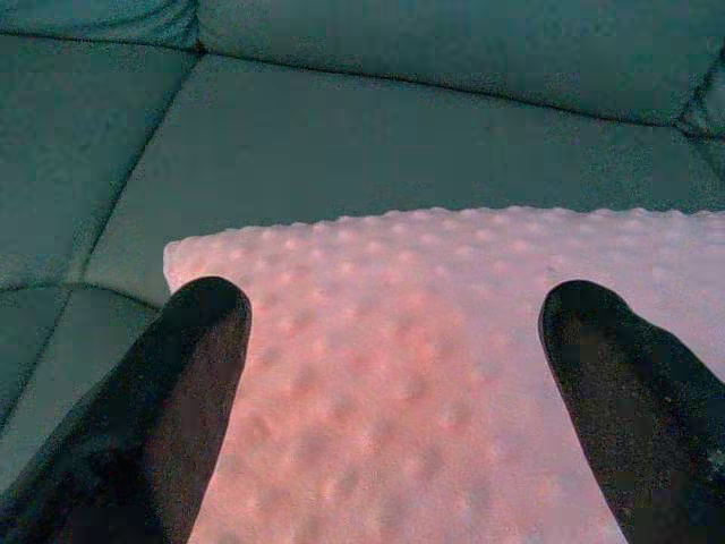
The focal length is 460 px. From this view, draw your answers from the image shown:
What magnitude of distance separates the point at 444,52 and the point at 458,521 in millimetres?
425

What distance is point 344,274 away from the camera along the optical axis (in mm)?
174

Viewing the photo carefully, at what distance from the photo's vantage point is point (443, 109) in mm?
459

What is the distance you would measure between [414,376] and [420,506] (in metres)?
0.037

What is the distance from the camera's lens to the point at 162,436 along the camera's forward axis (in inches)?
2.41

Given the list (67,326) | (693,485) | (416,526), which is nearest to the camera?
(693,485)

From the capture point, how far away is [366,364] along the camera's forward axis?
149mm

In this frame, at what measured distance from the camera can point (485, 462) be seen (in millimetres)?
126

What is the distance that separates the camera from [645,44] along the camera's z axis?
16.41 inches

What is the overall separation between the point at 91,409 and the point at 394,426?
91mm

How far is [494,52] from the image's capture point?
43.1 cm

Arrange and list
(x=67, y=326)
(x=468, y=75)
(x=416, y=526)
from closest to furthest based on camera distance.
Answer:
(x=416, y=526)
(x=67, y=326)
(x=468, y=75)

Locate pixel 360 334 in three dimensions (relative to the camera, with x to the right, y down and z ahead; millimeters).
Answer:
(-2, 21, 156)

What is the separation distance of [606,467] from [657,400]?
2.1 centimetres

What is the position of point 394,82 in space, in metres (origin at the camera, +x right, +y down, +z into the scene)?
(0.028, -0.197, 0.471)

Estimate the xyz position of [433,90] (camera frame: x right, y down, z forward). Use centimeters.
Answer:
(6.8, -18.9, 47.0)

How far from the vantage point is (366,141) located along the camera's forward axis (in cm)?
42.9

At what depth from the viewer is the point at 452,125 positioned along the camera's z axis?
0.448 meters

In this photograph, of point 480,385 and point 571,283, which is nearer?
point 571,283

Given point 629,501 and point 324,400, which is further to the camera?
point 324,400

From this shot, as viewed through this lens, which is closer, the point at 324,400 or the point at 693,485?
the point at 693,485

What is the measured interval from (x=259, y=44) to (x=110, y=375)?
0.484 metres
